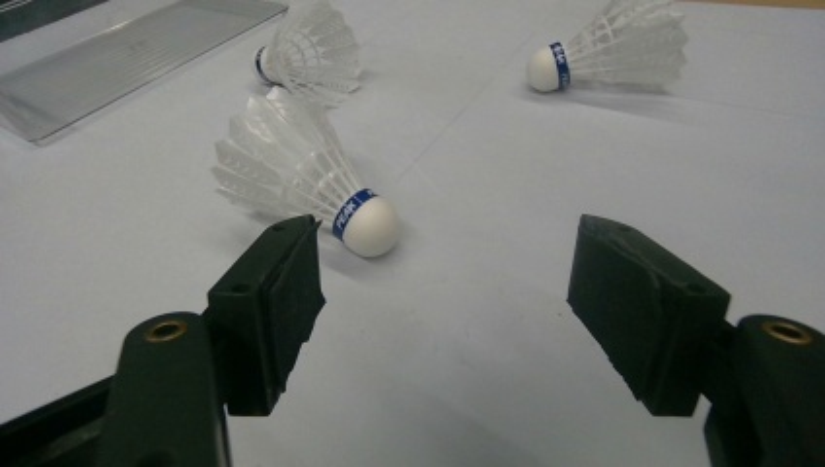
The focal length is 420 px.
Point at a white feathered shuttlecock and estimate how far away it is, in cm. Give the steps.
Position in the image: (285, 174)
Edge pixels: (230, 135), (385, 199)
Apparent span = sqrt((385 - 230)**2 + (199 - 135)**2) = 168 px
Actual span ~ 7.0 cm
Distance from the camera = focal length * actual span / apparent span = 420 * 7.0 / 168 = 17.5 cm
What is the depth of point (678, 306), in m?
0.07
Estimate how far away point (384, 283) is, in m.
0.18
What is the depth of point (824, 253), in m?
0.17
